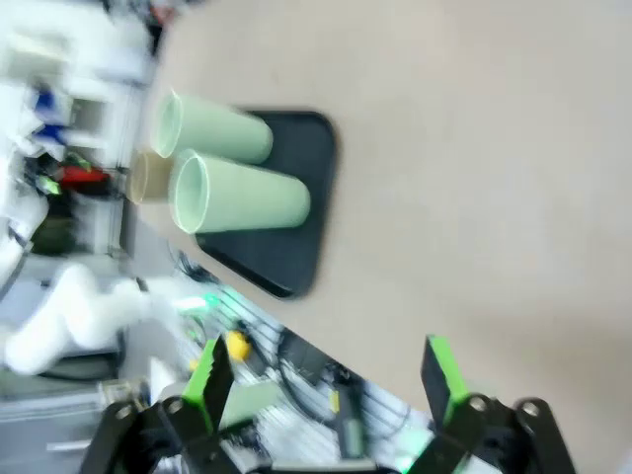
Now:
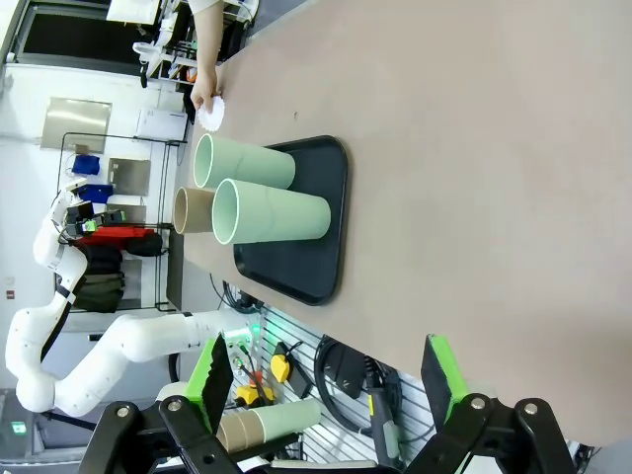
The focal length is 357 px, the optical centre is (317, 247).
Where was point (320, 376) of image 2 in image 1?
[277, 359]
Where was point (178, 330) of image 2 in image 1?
[130, 299]
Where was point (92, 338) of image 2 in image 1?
[43, 284]
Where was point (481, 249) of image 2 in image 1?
[485, 275]
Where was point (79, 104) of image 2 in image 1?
[46, 41]
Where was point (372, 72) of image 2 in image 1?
[379, 45]
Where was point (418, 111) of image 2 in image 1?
[431, 101]
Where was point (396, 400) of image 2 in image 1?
[358, 397]
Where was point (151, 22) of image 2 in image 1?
out of view
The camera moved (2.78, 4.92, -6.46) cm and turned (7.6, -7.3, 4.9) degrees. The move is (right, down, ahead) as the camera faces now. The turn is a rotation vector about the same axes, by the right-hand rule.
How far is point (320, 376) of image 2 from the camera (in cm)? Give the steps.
Same point in image 1: (277, 359)
Lens distortion: too large to triangulate
Estimated depth ≈ 76.6 cm
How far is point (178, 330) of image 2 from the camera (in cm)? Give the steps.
Same point in image 1: (130, 299)
Lens distortion: too large to triangulate
Estimated depth ≈ 89.1 cm
